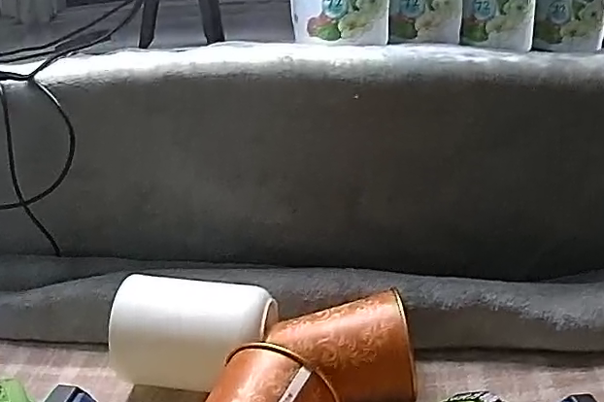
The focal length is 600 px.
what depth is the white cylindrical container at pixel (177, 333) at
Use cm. Approximately 34.7 cm.
